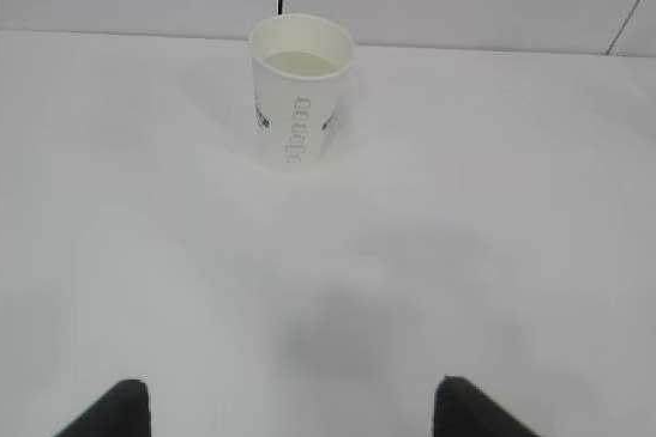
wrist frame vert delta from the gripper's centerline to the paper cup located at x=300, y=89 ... Up by 5 cm
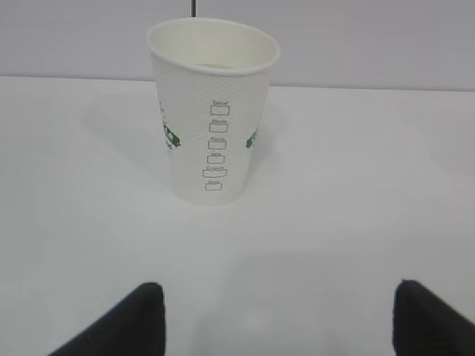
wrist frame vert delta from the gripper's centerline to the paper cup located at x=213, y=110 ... Up by 3 cm
